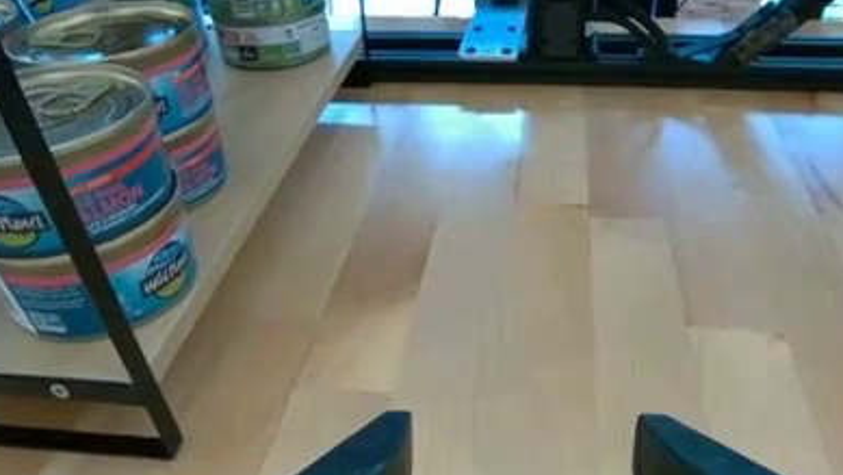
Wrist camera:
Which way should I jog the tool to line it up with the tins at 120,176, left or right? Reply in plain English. Relative to the end effector, the tins at 120,176 falls on the left.
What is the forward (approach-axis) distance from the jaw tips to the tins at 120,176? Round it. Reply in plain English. Along the tool axis, the tins at 120,176 sits beyond the tool tip by 7 inches.
